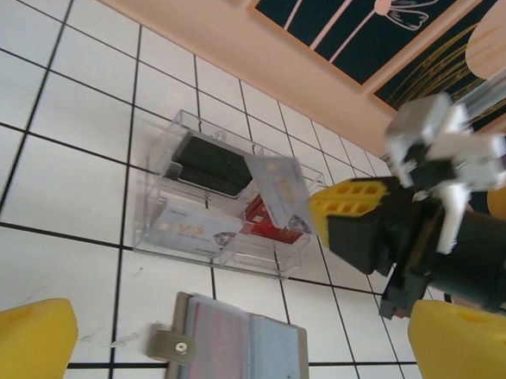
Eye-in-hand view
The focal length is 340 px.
[request] Suppose something hits the silver VIP card at (188,228) on the side opposite the silver credit card at (278,189). Does the silver VIP card at (188,228) move right or left in the image?
[reply] right
[request] Which of the two gets the larger horizontal pixel coordinate, the silver VIP card at (188,228) or the silver credit card at (278,189)?
[reply] the silver credit card
